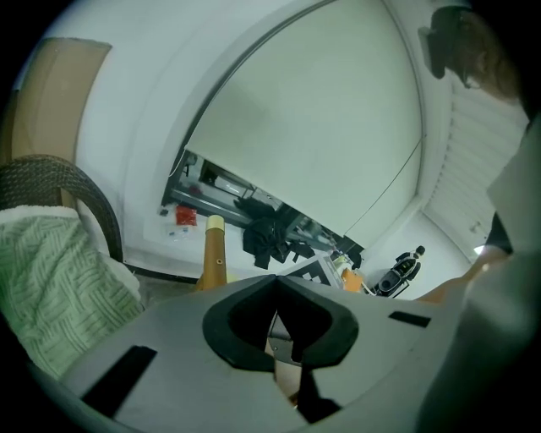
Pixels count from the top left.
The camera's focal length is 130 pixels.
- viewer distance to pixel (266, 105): 45.8 centimeters
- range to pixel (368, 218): 148.1 centimeters
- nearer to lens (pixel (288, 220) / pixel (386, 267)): pixel (288, 220)
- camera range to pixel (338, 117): 57.8 centimeters
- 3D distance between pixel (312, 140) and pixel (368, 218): 145.0 centimeters
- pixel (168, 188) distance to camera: 57.0 centimeters
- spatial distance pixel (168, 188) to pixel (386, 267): 415.9 centimeters
